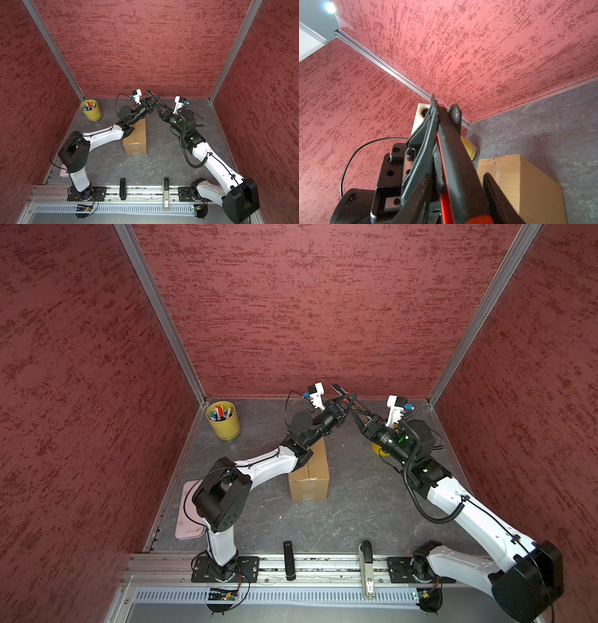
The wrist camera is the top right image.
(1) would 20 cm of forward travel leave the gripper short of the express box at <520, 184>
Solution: no
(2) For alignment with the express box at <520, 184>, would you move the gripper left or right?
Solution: right
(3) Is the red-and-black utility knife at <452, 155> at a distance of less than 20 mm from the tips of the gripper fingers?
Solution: no
